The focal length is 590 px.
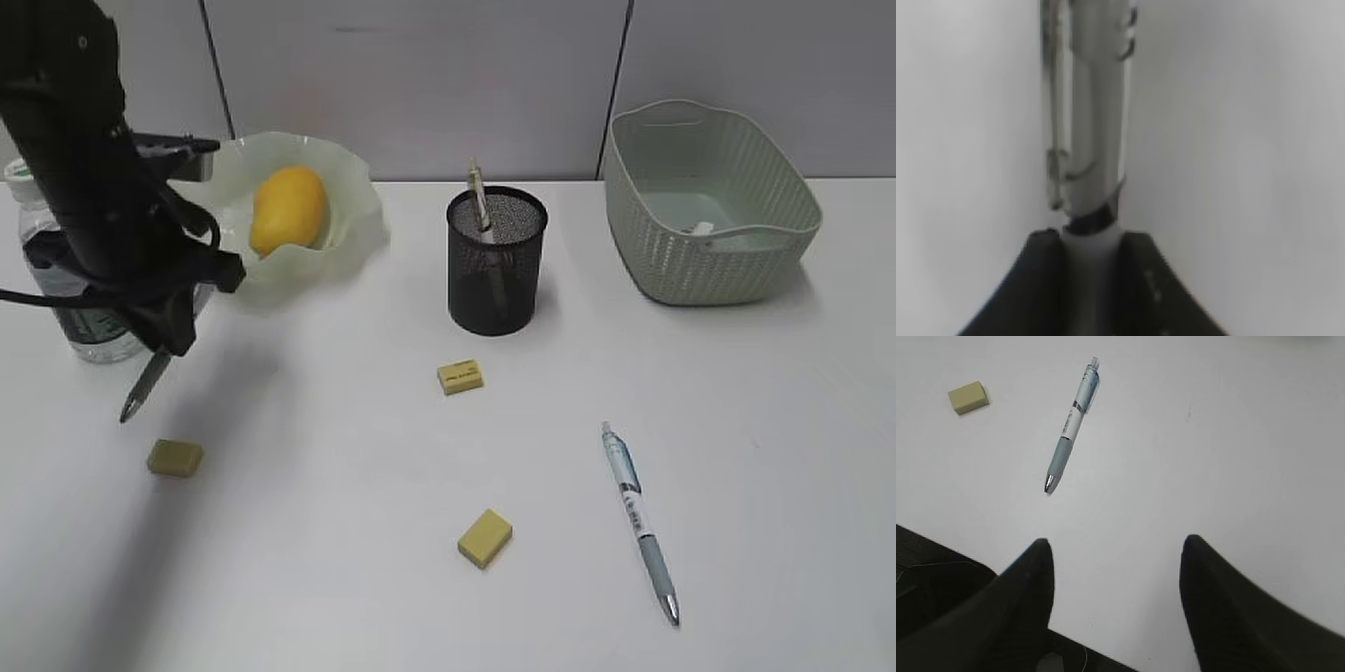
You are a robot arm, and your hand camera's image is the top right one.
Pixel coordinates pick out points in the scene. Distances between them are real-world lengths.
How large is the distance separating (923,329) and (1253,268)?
0.387 feet

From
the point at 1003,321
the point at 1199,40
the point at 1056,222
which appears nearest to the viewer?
the point at 1003,321

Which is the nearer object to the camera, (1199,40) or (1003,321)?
(1003,321)

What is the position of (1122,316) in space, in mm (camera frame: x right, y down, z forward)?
(0, 26, 109)

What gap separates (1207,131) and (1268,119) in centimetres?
2.0

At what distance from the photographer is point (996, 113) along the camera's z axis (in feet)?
0.599

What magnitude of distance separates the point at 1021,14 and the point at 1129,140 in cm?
5.3

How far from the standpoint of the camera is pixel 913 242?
0.197 metres

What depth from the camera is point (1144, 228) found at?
0.673 ft

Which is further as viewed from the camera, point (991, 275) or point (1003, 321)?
point (991, 275)

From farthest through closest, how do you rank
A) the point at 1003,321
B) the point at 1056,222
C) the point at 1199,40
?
the point at 1056,222
the point at 1199,40
the point at 1003,321

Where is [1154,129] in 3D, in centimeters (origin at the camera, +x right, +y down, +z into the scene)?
(1.1, -1.3, 19.1)

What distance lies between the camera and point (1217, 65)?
184 mm

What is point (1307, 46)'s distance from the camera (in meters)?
0.185

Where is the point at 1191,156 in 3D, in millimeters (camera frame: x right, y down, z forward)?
(23, -4, 196)

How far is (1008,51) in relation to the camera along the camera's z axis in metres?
0.175

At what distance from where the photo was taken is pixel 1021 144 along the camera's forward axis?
18.8cm

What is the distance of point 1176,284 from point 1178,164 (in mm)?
101

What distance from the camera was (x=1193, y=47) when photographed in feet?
0.594

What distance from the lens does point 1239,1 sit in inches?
6.97

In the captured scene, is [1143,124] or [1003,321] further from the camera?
[1143,124]

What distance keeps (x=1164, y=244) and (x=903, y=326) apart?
0.096m

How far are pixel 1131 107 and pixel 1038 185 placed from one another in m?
0.040
